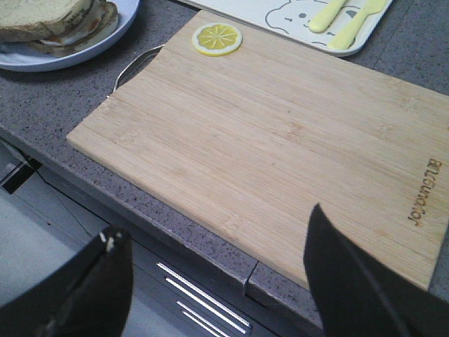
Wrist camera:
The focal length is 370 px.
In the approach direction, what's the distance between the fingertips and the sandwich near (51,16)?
0.325 meters

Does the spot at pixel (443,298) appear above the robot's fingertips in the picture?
no

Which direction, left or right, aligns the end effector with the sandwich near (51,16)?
left

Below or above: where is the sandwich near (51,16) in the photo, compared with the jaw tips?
above

